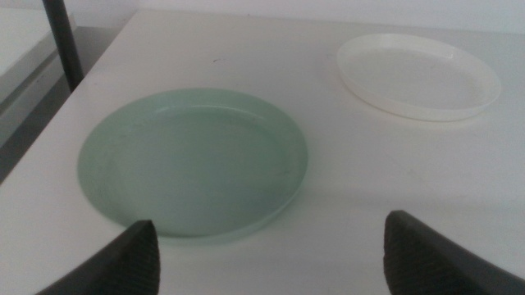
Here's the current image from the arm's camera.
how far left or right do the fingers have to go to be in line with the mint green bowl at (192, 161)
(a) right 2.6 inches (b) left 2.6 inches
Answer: (b)
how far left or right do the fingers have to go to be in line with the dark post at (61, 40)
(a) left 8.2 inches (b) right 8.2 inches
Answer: (a)
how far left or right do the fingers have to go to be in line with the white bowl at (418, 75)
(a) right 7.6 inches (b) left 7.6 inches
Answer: (a)
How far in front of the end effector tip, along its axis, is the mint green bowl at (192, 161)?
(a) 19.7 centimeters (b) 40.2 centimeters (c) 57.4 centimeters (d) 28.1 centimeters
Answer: (a)
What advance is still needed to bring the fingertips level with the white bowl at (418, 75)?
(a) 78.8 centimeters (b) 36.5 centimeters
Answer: (b)
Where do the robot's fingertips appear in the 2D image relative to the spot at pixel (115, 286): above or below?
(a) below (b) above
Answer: (b)
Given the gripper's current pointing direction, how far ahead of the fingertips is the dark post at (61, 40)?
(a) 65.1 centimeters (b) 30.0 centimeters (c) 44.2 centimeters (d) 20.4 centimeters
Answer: (b)
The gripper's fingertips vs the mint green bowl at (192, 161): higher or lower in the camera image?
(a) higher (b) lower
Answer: (b)
